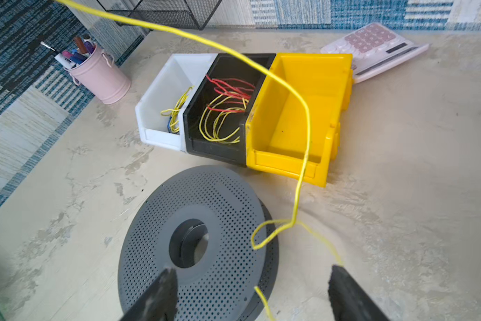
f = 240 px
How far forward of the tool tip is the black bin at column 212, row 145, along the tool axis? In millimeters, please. Approx. 288 millimeters.
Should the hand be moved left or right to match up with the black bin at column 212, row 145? That's left.
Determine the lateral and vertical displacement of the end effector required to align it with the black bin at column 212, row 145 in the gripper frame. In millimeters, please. To center the black bin at column 212, row 145 on the tool axis, the gripper moves 64 millimeters left and 82 millimeters down.
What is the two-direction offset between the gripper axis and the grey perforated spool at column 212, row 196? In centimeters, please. To line the gripper up with the grey perforated spool at column 212, row 196 in its own frame, it should move 5.2 centimeters left and 10.6 centimeters down.
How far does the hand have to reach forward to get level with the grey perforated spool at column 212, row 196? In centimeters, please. 19.1 centimeters.
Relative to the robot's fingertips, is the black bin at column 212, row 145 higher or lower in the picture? In the picture, the black bin at column 212, row 145 appears higher than the robot's fingertips.
